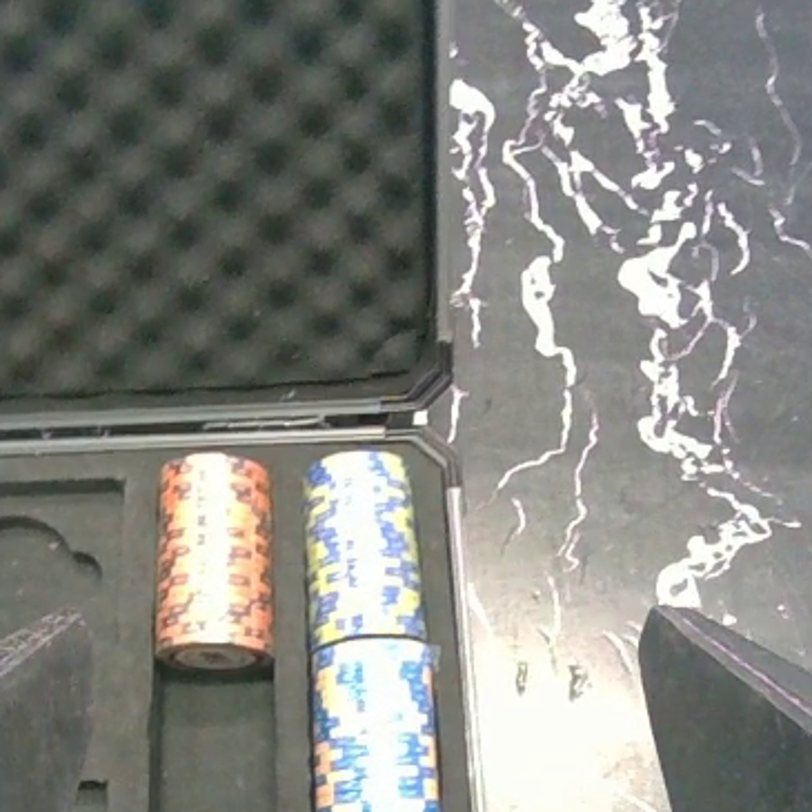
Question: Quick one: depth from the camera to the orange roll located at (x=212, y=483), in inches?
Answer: 13.0 inches

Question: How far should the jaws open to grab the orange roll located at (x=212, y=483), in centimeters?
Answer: 3.8 centimeters

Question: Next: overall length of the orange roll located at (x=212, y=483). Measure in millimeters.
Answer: 73 millimeters

